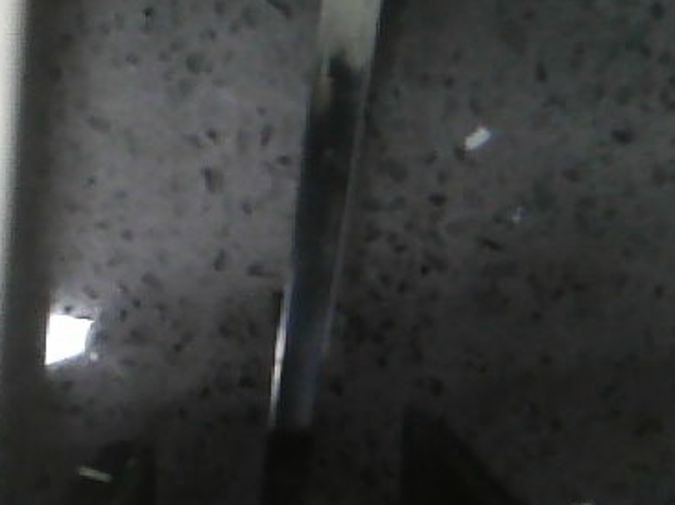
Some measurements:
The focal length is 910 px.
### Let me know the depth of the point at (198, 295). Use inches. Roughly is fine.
5 inches

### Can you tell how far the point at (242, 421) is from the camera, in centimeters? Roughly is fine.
13 centimeters

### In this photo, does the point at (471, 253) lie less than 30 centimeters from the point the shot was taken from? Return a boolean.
True

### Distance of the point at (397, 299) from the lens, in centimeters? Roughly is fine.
13 centimeters

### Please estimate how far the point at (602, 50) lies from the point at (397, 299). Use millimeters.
44 millimeters

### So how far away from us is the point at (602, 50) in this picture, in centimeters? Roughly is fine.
13 centimeters

